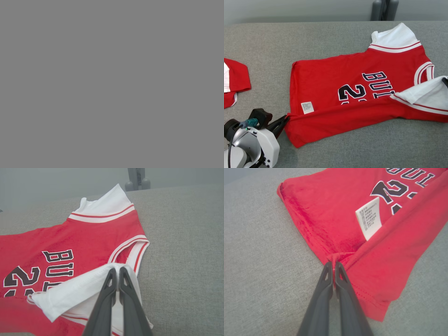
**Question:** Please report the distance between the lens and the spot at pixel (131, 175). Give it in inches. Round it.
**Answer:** 20 inches

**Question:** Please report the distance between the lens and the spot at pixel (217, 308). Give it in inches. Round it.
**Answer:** 5 inches

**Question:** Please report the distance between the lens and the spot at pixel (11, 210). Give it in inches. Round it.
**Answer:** 18 inches

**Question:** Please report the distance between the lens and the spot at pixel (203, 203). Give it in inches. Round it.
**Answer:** 9 inches

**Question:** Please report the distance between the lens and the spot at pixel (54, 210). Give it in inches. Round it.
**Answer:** 14 inches

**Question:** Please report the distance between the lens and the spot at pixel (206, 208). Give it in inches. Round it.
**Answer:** 8 inches

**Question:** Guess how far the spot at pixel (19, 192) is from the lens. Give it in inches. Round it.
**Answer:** 26 inches

